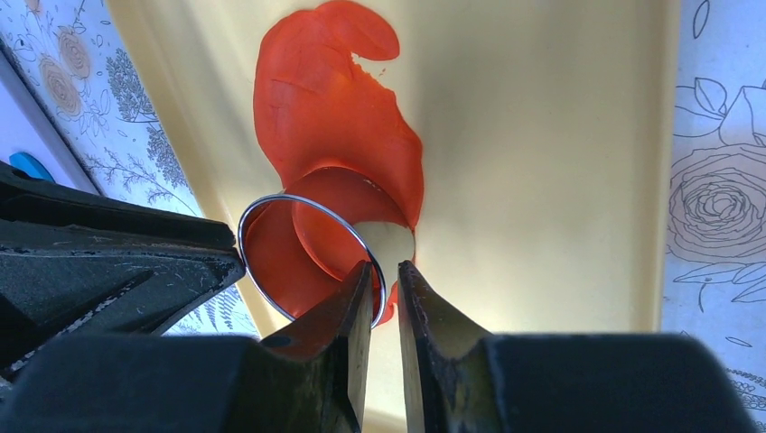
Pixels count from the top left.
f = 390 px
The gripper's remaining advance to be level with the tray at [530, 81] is 3 cm.
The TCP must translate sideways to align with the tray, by 5 cm to the right.
